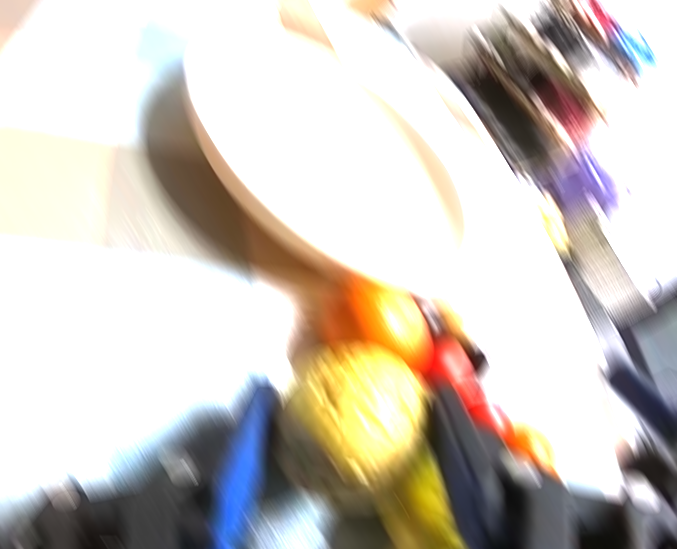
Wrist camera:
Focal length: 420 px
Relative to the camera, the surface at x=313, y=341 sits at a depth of 16.5 cm.
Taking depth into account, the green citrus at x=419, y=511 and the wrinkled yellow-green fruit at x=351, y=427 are 4.1 cm apart.
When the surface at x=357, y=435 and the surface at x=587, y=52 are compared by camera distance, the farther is the surface at x=587, y=52.
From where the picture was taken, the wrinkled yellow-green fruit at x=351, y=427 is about 9.8 cm away.
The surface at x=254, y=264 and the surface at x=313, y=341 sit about 3.9 cm from each other.
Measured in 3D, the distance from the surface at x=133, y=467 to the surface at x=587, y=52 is 180.7 cm.
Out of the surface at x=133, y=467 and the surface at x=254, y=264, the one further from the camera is the surface at x=254, y=264.
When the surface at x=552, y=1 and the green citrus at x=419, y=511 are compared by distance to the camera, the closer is the green citrus at x=419, y=511.
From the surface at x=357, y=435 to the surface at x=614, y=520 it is 6.4 cm.
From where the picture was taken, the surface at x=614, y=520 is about 5.9 cm away.
